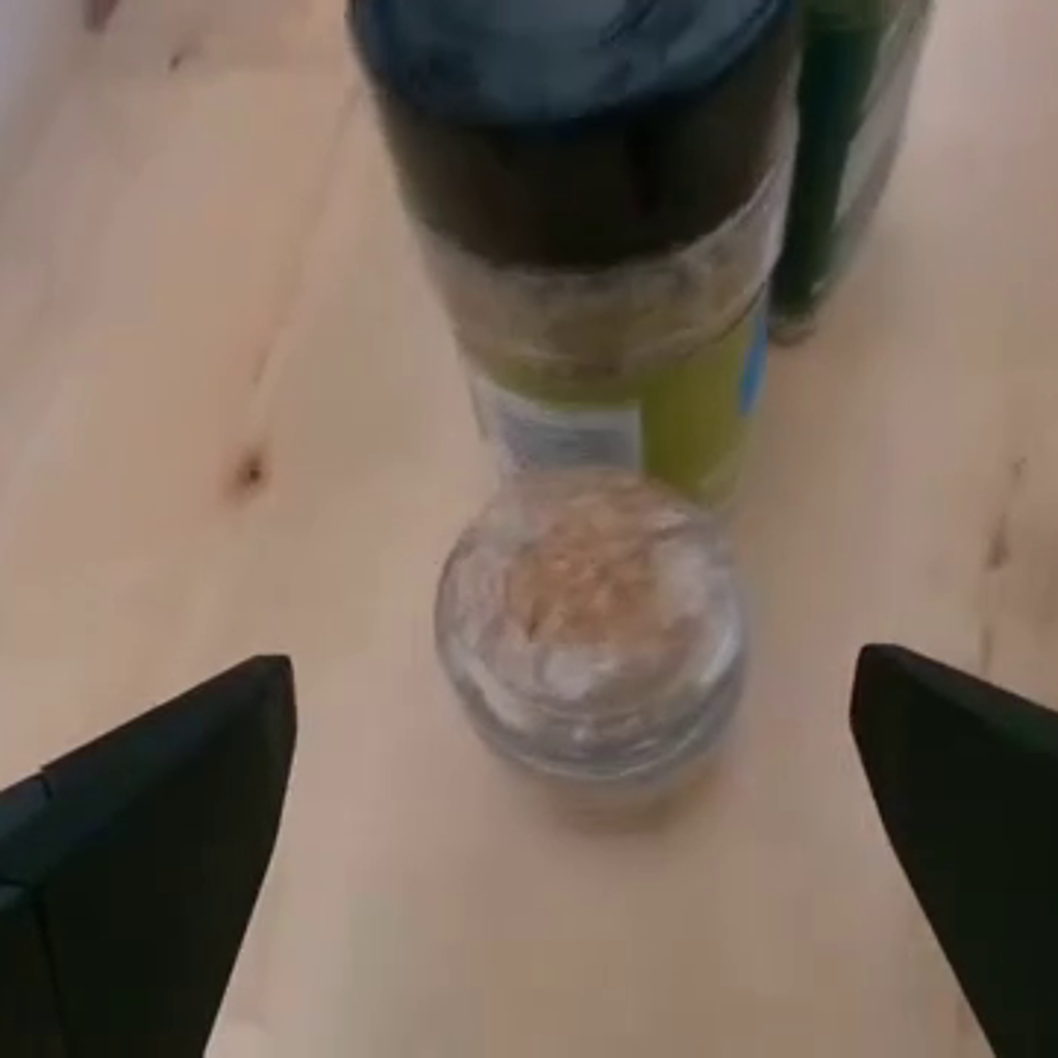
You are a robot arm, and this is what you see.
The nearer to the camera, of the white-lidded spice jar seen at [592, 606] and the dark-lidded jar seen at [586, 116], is the dark-lidded jar.
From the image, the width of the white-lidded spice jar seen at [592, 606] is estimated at 0.04 m.
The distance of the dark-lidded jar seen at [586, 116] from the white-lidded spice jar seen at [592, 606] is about 0.05 m.
